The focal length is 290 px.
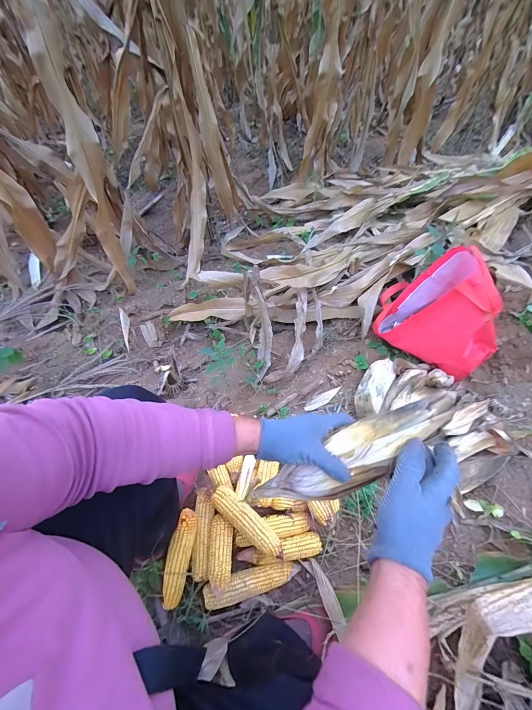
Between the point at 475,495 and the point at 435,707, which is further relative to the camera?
the point at 475,495

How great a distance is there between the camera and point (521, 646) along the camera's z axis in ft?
1.661

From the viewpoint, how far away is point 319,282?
1.092 m

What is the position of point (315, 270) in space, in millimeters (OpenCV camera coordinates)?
(188, -320, 1107)

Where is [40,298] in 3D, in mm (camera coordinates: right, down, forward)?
(-1030, -255, 1335)

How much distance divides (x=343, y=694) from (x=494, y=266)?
4.047 feet

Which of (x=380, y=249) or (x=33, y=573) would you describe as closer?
(x=33, y=573)

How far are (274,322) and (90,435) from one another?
821 mm

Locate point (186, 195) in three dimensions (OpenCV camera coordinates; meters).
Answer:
(-0.528, -1.051, 1.933)

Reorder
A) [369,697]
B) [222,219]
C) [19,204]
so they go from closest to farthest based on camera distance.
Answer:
[369,697]
[19,204]
[222,219]

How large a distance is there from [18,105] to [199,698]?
9.488ft

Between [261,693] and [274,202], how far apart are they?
76.51 inches

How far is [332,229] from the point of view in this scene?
1.366 m

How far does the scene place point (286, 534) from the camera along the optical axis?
2.235ft

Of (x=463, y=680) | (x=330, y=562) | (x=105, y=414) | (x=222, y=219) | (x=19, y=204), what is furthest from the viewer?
(x=222, y=219)

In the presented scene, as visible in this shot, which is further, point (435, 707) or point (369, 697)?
point (435, 707)

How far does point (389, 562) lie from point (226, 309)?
0.940m

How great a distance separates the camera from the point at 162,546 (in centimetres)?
64.4

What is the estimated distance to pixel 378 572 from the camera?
0.260m

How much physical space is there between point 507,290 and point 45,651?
1.483 m

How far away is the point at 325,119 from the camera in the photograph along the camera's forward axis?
156.8cm

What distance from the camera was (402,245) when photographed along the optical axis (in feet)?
4.005

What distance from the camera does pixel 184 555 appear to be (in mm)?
625
